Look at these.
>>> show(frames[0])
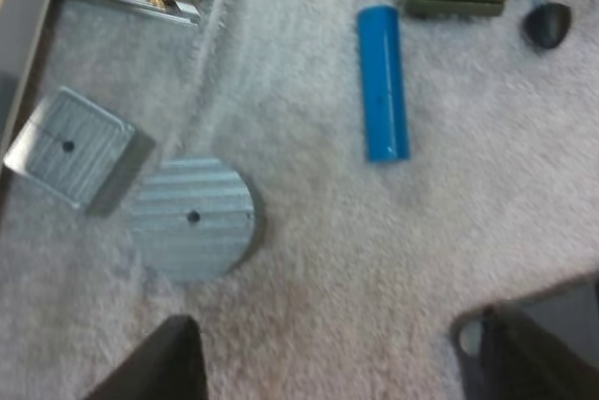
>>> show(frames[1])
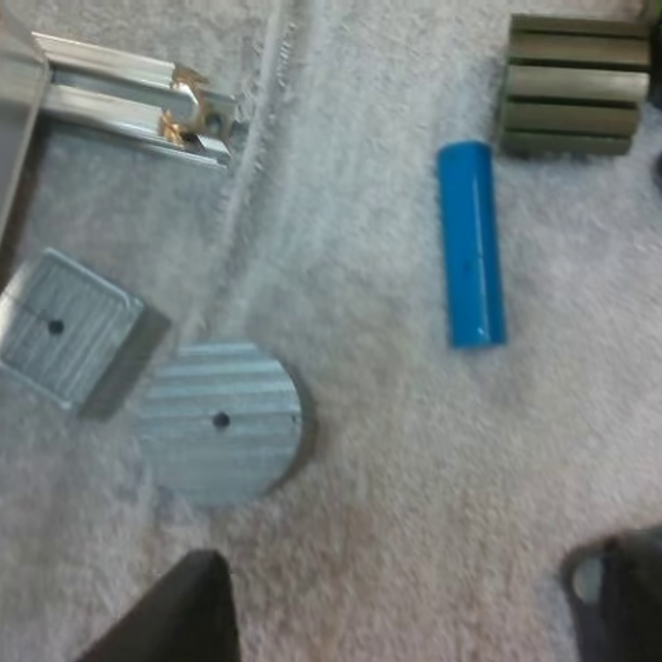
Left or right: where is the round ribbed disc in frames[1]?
Left
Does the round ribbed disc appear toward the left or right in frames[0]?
Left
